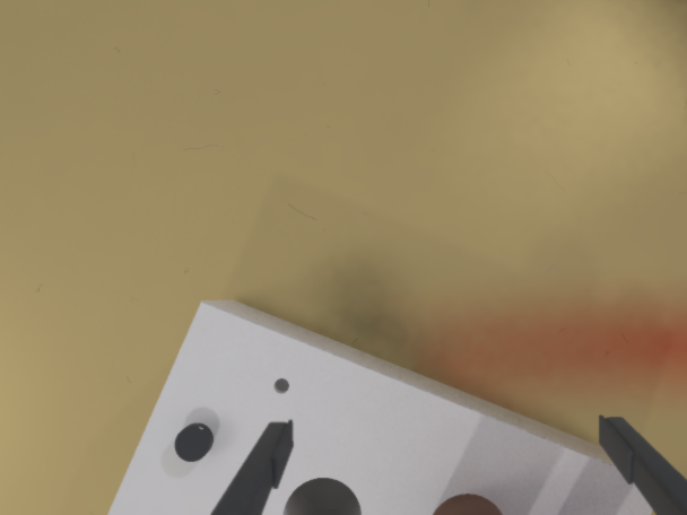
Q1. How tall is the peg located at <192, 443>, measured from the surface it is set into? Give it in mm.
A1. 6 millimeters.

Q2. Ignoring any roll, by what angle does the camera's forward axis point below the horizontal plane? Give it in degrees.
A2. 86 deg.

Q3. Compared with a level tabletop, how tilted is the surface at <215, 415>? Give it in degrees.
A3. 0 deg.

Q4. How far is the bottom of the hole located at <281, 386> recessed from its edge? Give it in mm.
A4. 7 millimeters.

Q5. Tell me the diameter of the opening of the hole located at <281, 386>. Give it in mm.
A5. 6 millimeters.

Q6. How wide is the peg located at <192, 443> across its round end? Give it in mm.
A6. 13 millimeters.

